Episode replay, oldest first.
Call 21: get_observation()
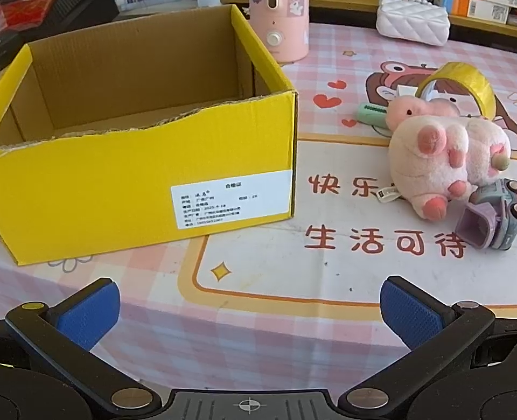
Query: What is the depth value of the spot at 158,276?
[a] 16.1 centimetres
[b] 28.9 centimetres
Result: b
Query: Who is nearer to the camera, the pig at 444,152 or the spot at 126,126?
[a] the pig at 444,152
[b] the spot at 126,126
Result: a
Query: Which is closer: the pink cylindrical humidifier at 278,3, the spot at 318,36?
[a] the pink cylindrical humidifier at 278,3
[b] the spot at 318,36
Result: a
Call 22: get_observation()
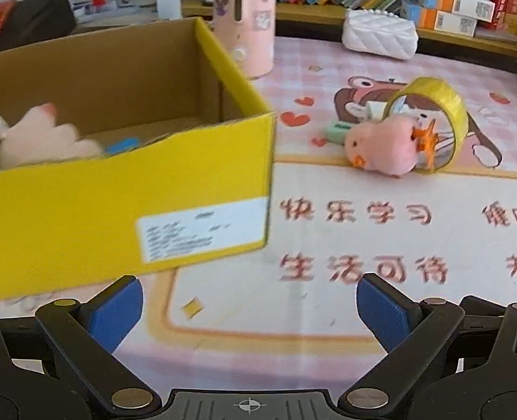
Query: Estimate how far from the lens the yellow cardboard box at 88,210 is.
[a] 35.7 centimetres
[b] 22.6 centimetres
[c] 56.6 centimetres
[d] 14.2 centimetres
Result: b
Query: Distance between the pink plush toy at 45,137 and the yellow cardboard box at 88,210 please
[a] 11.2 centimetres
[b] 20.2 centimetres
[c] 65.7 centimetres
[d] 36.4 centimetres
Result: a
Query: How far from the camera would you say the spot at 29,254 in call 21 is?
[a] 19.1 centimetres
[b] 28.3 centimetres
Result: b
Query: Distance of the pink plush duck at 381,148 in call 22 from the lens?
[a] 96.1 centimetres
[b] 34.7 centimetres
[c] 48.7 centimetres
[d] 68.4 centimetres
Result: b
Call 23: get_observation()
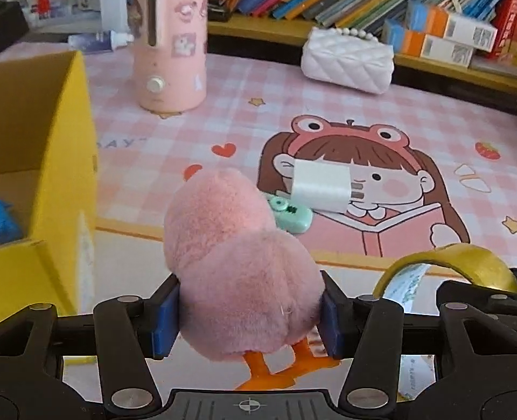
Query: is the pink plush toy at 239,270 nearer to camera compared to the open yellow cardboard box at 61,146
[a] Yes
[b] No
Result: a
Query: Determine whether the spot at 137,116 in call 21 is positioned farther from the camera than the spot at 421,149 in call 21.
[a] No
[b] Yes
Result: b
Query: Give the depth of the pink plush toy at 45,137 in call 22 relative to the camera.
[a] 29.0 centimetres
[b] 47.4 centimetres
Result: a
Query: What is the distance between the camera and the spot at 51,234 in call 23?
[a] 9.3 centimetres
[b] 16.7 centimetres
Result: b
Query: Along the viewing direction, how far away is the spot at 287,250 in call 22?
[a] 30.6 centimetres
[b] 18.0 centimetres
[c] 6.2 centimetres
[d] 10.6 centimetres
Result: a
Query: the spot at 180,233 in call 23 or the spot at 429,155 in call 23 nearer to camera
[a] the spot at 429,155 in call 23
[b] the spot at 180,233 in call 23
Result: b
